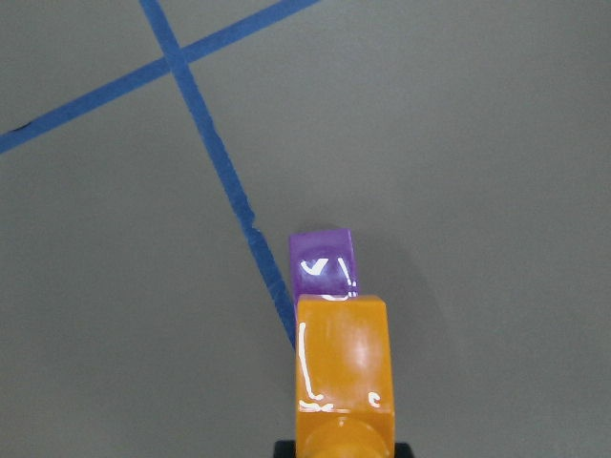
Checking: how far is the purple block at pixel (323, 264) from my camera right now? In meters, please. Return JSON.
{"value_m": 0.215}
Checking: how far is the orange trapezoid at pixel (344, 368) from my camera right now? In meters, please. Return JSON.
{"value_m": 0.149}
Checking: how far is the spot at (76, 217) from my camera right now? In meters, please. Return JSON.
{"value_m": 0.244}
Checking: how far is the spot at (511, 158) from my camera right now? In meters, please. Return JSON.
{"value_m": 0.232}
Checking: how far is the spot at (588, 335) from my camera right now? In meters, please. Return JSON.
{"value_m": 0.225}
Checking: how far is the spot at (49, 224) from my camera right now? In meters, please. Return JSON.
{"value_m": 0.245}
